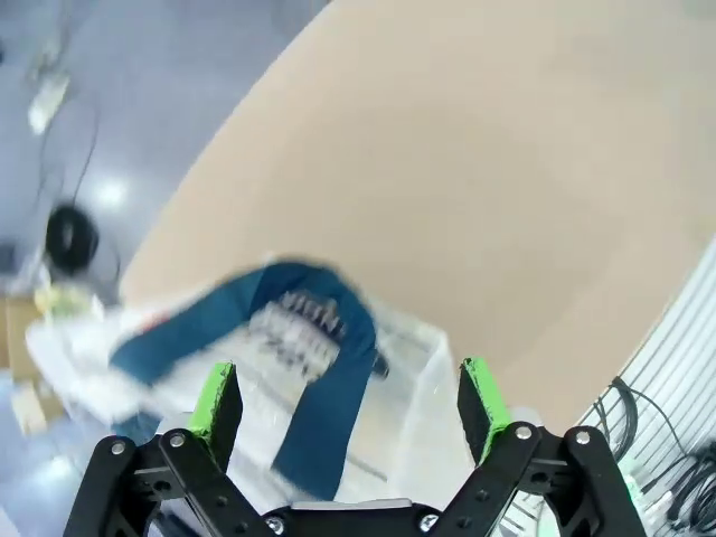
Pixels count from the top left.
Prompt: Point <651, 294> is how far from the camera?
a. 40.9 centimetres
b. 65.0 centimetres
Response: a

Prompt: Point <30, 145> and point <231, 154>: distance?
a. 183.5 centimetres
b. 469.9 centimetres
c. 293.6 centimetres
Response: a

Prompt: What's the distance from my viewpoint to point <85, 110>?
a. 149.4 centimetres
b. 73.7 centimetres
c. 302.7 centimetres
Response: a

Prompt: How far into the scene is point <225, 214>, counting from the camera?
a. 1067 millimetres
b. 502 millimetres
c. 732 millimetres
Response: b

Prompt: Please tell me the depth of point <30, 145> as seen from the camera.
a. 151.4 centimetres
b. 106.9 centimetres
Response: a

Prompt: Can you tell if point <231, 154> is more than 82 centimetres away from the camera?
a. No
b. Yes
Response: a

